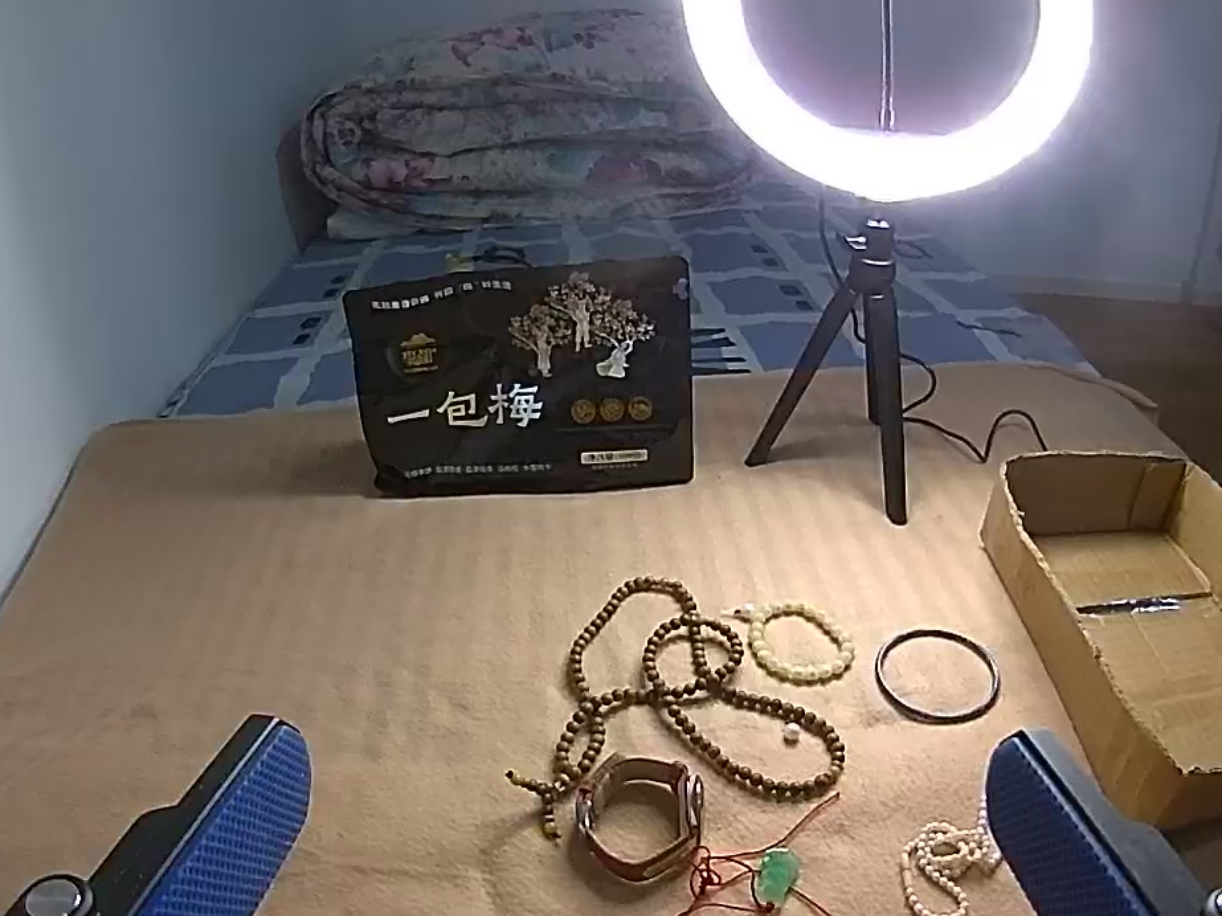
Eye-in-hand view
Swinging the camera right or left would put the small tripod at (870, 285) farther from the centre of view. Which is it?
left
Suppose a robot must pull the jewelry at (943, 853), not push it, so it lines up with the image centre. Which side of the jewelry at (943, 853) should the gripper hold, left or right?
left
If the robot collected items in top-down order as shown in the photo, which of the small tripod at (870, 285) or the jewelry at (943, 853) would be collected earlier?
the small tripod
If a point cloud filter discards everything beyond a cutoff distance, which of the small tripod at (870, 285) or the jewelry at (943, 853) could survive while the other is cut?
the jewelry
